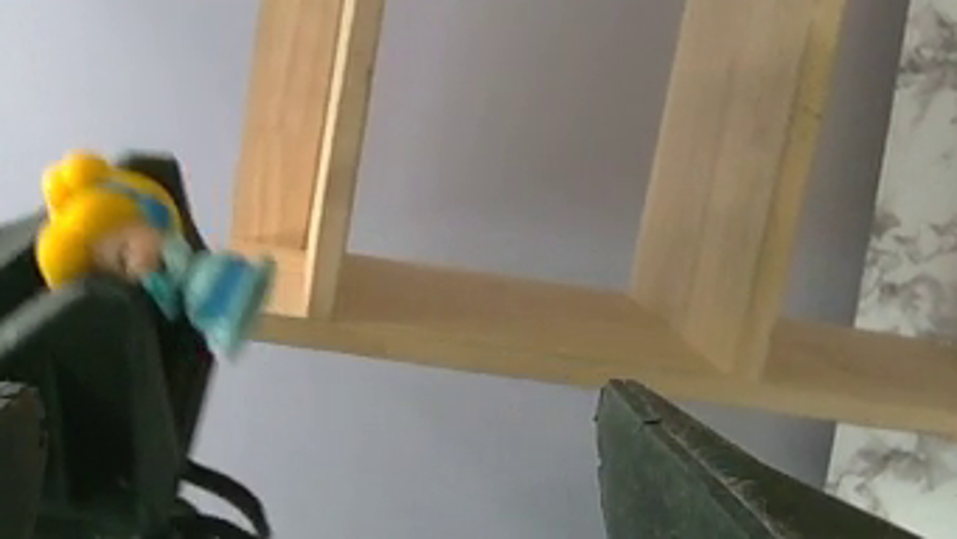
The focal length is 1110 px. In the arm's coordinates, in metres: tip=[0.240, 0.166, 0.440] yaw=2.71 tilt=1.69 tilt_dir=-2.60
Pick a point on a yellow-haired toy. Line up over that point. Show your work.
Yellow-haired toy: pixel (113, 220)
Going straight down, the gripper lands: right of the image
Gap right in the image ≈ -0.006 m
Gap up in the image ≈ 0.091 m
Image right, in the arm's axes = (cos(yaw), sin(yaw)) = (cos(2.71), sin(2.71)) = (-0.908, 0.418)
Image up, in the arm's axes = (-sin(yaw), cos(yaw)) = (-0.418, -0.908)
Move = gap right · image right + gap up · image up = -0.006 · (-0.908, 0.418) + 0.091 · (-0.418, -0.908) = (-0.033, -0.085) m
Goal = tip + move = (0.240, 0.166) + (-0.033, -0.085) = (0.207, 0.081) m
Distance to move = √((-0.033)² + (-0.085)²) = 0.091 m
Lined up before the move (within 0.02 m)? 0.091 ≥ 0.02, so no
